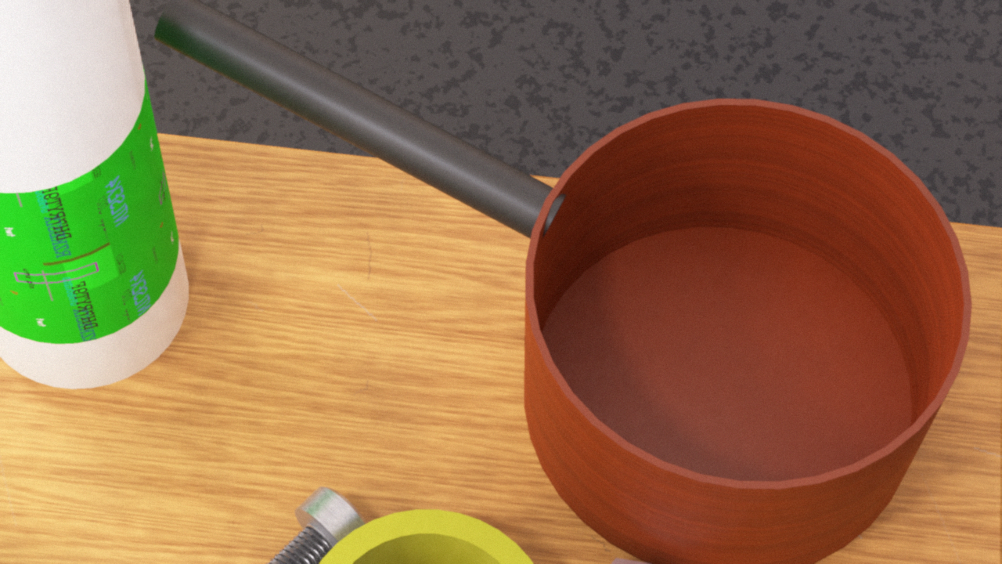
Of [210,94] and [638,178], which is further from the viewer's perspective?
[210,94]

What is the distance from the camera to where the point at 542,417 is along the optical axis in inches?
33.34

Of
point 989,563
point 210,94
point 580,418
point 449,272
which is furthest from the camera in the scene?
point 210,94

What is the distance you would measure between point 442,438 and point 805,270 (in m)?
0.174

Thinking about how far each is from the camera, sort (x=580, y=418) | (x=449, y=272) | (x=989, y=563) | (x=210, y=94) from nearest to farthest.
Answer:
(x=580, y=418) < (x=989, y=563) < (x=449, y=272) < (x=210, y=94)

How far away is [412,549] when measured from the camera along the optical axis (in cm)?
83.1

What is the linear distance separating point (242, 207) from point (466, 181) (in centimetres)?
14.5

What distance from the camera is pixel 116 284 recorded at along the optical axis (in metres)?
0.838

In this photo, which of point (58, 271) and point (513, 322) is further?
point (513, 322)

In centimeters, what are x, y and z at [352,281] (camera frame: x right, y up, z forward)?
(-6.4, 0.0, 92.6)

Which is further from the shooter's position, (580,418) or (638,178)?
(638,178)

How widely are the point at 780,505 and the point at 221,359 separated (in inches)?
9.91

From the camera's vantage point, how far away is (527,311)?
0.817 meters

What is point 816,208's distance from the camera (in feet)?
2.973

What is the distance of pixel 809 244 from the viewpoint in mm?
929

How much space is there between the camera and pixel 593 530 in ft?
2.862

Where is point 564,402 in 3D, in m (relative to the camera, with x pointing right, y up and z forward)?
(0.023, -0.045, 0.803)

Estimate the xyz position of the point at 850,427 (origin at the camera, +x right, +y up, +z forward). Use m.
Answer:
(0.145, -0.060, 0.893)

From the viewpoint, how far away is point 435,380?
90.4 cm

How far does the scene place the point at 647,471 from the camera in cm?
79.1

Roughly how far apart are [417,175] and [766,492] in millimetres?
185

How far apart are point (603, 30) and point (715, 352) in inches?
39.47

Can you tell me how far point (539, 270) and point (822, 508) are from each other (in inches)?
5.76
